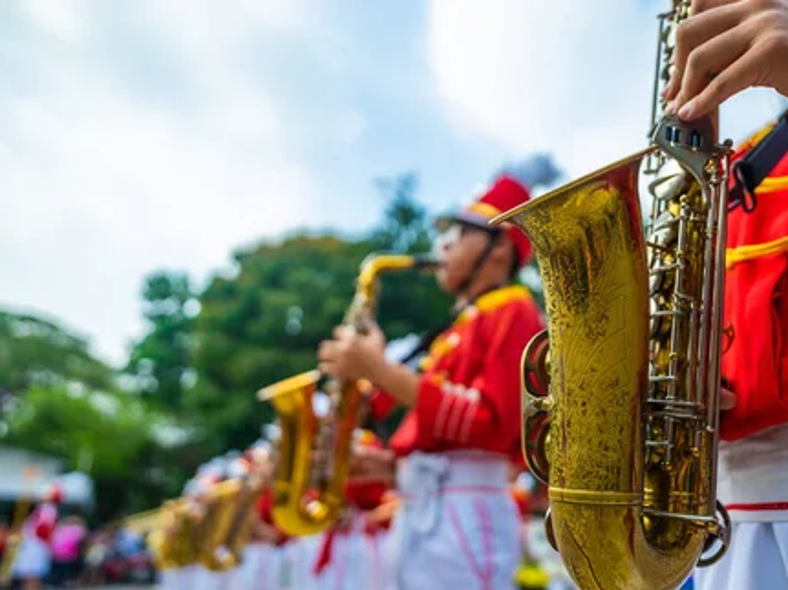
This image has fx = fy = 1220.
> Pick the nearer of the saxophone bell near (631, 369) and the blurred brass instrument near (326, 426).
The saxophone bell
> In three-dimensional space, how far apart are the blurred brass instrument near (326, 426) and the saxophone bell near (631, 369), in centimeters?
144.3 cm
